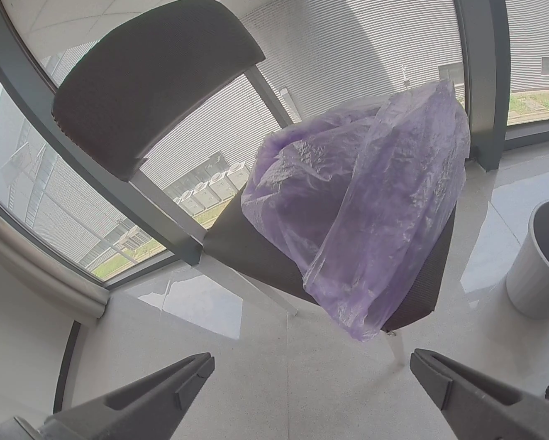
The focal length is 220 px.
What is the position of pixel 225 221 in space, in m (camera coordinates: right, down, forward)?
(-0.084, 0.001, 0.369)

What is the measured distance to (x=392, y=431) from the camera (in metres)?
0.303

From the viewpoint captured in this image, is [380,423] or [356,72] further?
[356,72]

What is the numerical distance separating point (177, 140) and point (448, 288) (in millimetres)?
1073

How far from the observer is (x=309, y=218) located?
17.3 centimetres

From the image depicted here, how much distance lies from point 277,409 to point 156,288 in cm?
108.0

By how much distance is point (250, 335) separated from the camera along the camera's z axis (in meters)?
0.691

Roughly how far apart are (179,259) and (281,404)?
1042 mm

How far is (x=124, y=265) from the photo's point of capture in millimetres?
1532

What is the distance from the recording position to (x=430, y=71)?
55.3 cm

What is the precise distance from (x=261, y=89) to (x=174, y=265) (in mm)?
1151

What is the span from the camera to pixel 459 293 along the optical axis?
0.425m

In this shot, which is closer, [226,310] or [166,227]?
[226,310]

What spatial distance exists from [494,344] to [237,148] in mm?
1043

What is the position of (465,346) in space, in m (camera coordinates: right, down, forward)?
(0.459, 0.297, 0.337)

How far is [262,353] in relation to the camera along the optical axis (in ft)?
2.040

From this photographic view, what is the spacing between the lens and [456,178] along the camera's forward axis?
0.165m

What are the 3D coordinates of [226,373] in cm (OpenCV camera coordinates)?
(-18.3, 52.4, 63.4)

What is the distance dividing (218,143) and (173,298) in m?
0.817

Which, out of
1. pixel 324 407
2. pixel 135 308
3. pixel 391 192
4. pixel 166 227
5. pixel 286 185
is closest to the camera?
pixel 391 192

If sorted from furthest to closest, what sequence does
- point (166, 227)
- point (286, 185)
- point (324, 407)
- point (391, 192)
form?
1. point (166, 227)
2. point (324, 407)
3. point (286, 185)
4. point (391, 192)

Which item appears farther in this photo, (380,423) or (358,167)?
(380,423)

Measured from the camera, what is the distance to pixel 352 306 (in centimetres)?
13.0
